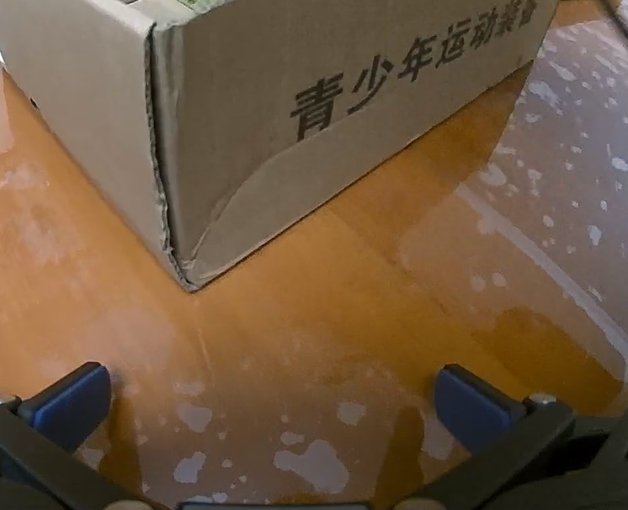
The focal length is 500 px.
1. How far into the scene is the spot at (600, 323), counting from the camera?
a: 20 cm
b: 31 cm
a: 20 cm
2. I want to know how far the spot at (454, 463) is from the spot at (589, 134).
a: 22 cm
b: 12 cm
a: 22 cm
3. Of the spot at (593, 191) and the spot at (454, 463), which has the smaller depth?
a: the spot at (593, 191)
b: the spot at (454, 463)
b: the spot at (454, 463)
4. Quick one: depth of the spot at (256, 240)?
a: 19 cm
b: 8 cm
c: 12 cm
a: 19 cm
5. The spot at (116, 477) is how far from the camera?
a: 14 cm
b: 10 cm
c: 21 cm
a: 14 cm
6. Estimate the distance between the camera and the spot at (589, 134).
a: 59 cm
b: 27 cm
b: 27 cm
